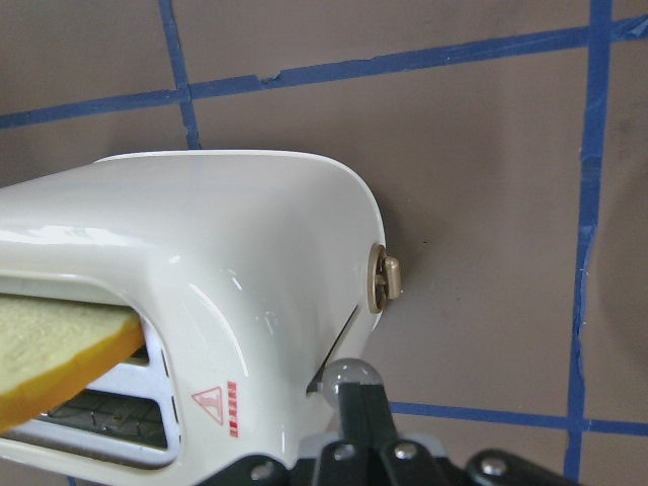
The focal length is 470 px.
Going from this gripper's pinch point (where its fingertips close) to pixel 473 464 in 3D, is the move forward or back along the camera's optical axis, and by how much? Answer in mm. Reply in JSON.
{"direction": "back", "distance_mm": 53}

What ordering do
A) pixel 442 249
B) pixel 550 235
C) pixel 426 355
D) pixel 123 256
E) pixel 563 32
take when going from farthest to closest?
pixel 426 355 > pixel 442 249 > pixel 550 235 > pixel 563 32 > pixel 123 256

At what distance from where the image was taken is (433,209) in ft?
0.948

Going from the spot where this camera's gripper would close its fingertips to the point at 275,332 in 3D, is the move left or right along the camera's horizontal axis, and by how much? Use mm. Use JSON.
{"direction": "left", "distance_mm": 30}

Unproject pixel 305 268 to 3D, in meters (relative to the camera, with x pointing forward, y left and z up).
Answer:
(0.191, 0.010, -0.012)

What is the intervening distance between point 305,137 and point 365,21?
76 millimetres

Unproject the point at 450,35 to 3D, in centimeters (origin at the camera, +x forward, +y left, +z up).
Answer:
(25.4, -6.5, 11.1)

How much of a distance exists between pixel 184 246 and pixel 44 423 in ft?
0.431

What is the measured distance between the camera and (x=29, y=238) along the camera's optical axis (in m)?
0.181

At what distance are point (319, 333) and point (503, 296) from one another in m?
0.153

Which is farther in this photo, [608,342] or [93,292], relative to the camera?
[608,342]

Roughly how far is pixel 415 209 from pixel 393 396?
0.145 metres

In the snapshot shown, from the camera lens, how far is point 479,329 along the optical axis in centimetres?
30.7

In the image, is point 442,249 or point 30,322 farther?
point 442,249

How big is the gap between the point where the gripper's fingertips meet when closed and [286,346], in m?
0.036

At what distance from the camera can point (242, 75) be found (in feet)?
0.971

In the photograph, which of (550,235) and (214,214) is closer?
(214,214)

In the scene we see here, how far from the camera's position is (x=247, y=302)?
6.37 inches

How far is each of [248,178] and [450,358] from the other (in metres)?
0.190

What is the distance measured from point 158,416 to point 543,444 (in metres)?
0.261

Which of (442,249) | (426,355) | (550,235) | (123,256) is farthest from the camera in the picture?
(426,355)

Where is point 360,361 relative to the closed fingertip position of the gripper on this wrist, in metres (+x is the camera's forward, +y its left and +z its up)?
(0.015, -0.001, 0.014)

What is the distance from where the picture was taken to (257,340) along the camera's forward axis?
162mm

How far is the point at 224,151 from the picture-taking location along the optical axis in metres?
0.300

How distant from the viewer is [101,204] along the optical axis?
0.656ft

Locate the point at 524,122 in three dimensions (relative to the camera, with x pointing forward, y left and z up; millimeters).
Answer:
(257, -107, 65)

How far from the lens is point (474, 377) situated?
320 mm
